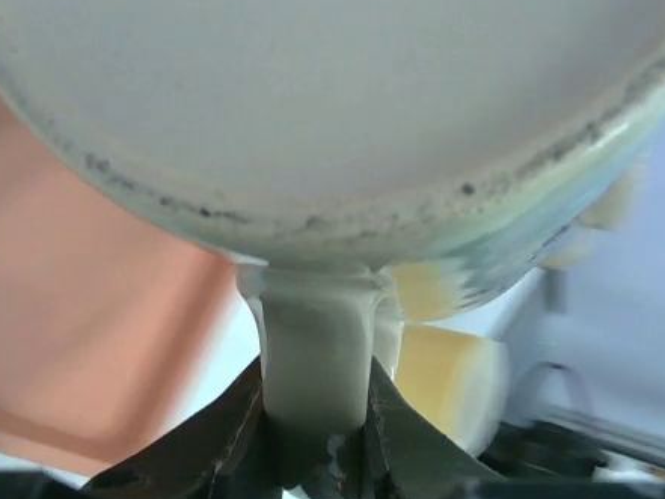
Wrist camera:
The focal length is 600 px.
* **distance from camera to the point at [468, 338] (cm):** 38.9
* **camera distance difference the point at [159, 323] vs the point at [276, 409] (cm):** 18.2
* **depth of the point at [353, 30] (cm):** 6.8
